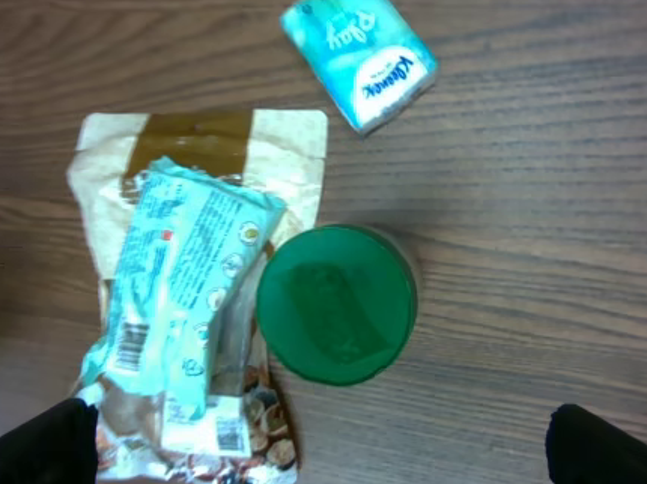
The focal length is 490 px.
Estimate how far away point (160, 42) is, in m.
0.300
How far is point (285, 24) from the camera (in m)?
0.257
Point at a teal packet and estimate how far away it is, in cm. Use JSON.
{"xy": [366, 54], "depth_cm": 24.6}
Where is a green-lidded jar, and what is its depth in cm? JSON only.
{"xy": [336, 311], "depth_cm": 19.8}
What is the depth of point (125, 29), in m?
0.305
